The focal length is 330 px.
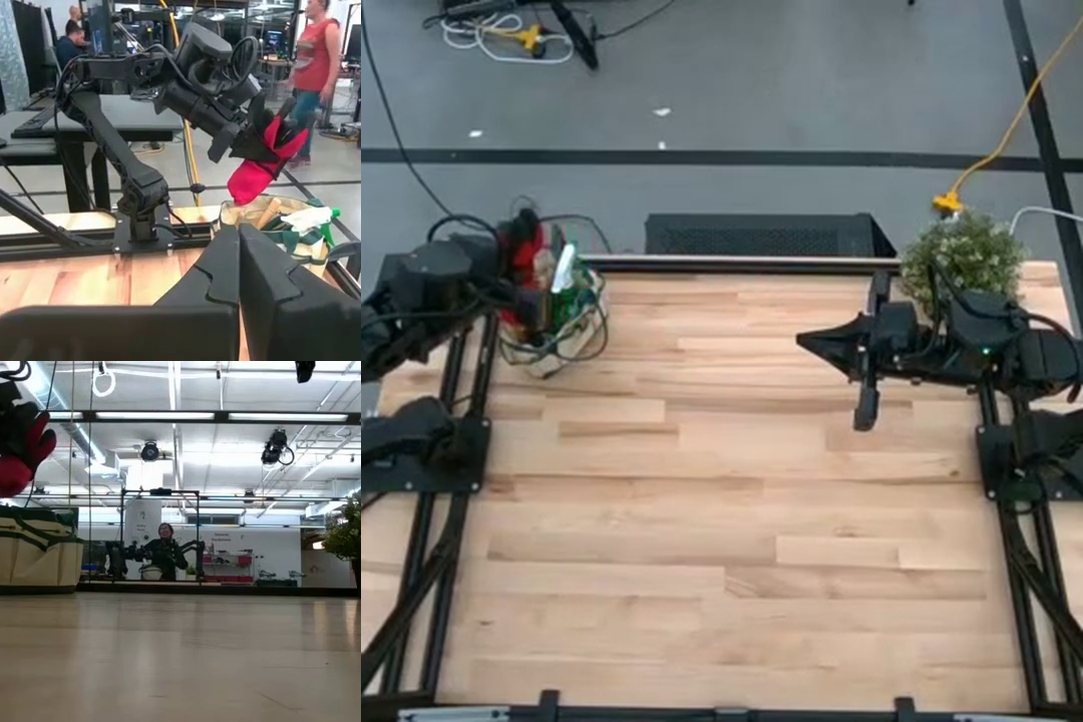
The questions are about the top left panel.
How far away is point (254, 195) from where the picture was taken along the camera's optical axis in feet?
1.69

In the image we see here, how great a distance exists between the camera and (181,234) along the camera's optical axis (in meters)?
0.73

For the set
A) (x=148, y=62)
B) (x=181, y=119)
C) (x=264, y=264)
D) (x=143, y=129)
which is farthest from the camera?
(x=181, y=119)

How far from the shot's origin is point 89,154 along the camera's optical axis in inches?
46.59

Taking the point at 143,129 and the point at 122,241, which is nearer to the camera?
the point at 122,241

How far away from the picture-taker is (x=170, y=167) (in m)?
3.43

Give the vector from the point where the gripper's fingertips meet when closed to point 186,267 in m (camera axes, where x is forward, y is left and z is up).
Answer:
(0.539, 0.005, -0.154)

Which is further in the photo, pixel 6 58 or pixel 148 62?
pixel 6 58

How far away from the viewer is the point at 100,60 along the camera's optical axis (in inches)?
23.49

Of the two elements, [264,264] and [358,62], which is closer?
[264,264]

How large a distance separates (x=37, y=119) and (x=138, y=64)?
0.96 metres

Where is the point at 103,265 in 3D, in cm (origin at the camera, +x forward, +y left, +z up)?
(65.4, 15.0, -16.8)

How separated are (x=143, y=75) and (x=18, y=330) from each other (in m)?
0.52

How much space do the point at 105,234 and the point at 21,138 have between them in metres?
0.67

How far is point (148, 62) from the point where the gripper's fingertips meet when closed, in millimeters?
455

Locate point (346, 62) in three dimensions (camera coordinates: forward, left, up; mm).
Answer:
(4553, -2430, 1724)

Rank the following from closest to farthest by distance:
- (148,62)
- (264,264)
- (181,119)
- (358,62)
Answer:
(264,264), (148,62), (181,119), (358,62)

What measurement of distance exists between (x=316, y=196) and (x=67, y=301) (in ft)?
8.83

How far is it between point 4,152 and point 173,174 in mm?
2202

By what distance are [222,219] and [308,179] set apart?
2919mm

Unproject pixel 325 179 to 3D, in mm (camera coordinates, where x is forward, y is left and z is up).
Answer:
(3202, -1481, 15)

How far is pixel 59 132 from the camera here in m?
1.06

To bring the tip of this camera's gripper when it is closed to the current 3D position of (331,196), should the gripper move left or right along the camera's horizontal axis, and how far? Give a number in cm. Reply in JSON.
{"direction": "right", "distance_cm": 135.6}

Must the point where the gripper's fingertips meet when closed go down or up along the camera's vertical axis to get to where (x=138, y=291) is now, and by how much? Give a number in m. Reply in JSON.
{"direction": "down", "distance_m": 0.180}

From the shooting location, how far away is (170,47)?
1.41 meters

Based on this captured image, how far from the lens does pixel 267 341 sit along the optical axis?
69mm

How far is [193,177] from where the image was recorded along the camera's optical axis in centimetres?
137.4
